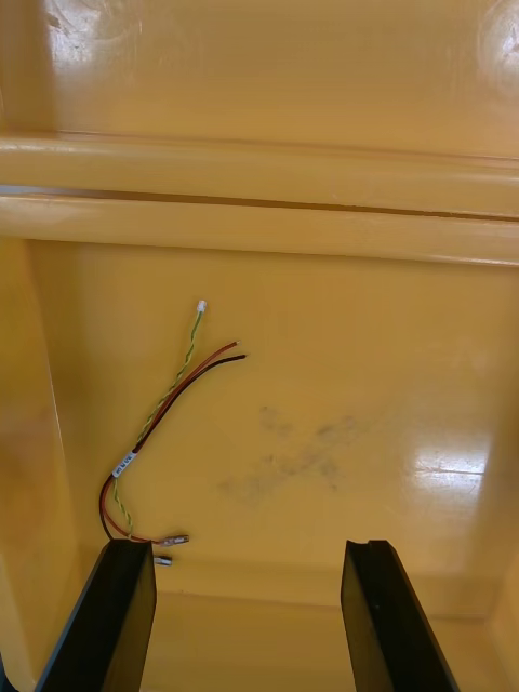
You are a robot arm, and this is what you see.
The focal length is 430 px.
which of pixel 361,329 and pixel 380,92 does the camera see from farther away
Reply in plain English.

Looking at pixel 361,329 and pixel 380,92, the one further back is pixel 361,329.

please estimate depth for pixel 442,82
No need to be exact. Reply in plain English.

Pixel 442,82 is at a depth of 0.18 m.

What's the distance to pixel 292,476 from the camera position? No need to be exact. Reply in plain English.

Pixel 292,476 sits 0.27 m from the camera.

